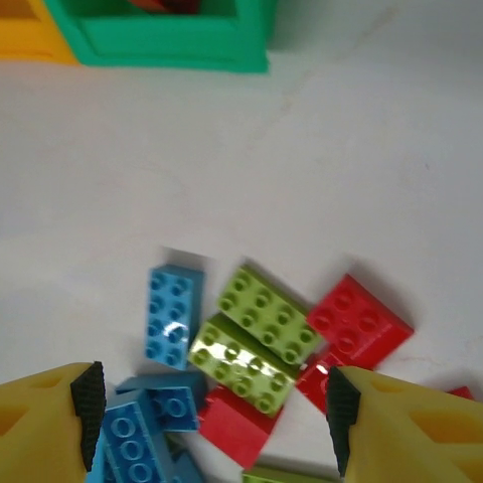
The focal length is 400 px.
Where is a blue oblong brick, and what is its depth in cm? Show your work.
Pixel: (173, 315)
Endpoints: (167, 365), (178, 266)
Apparent span = √((178 - 167)² + (365 - 266)²) = 100 px
Physical span ≈ 6.5 cm
Depth = focal length × physical span / apparent span = 400 × 6.5 / 100 = 26.0 cm
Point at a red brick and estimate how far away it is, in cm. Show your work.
Pixel: (359, 319)
Endpoints: (326, 295), (388, 354)
Apparent span = √((388 - 326)² + (354 - 295)²) = 86 px
Physical span ≈ 4.4 cm
Depth = focal length × physical span / apparent span = 400 × 4.4 / 86 = 20.5 cm
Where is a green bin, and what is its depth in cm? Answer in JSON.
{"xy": [168, 45], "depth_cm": 20.8}
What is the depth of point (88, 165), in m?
0.291
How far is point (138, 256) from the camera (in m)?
0.283
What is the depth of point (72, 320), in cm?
32.1
